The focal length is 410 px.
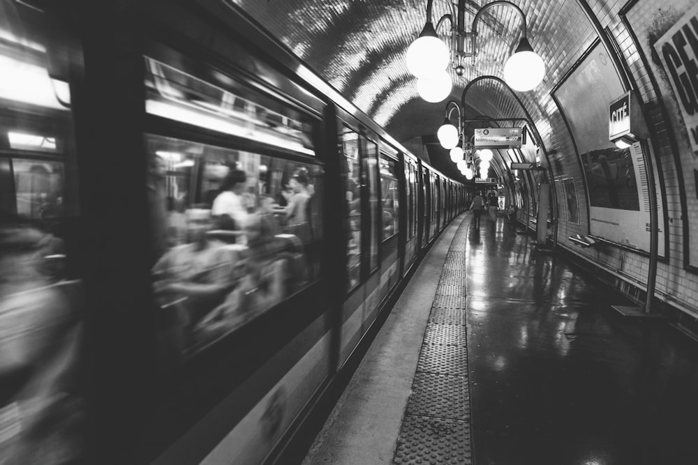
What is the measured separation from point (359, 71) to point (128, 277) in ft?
32.9

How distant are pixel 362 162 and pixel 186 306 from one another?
8.24 feet

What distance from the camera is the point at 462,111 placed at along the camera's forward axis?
356 inches

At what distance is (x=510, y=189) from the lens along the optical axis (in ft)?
85.0

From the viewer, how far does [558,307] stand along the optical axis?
19.2 ft

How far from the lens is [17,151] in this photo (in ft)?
3.41

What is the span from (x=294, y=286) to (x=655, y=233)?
4.86 metres

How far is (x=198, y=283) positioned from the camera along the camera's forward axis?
1661mm

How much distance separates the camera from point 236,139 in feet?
5.90

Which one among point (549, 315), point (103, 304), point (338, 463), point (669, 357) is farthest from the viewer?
point (549, 315)

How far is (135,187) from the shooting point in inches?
49.1

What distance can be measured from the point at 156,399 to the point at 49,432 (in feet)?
1.00

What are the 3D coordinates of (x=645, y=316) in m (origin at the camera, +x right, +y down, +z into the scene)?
(3.79, 1.08, 5.18)

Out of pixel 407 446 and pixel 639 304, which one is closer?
pixel 407 446

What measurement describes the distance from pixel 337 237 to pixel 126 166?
1.91 m

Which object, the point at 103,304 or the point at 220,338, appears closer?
the point at 103,304

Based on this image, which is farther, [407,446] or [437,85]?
[437,85]

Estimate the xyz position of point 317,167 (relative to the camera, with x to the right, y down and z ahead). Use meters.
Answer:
(-0.21, -0.44, 2.73)

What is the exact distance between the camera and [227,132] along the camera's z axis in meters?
1.73

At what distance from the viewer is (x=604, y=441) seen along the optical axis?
8.58ft

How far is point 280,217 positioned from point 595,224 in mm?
7818

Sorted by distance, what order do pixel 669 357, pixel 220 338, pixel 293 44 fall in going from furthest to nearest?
pixel 293 44 → pixel 669 357 → pixel 220 338

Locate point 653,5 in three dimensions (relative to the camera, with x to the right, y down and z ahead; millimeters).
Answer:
(3063, -2280, 4078)
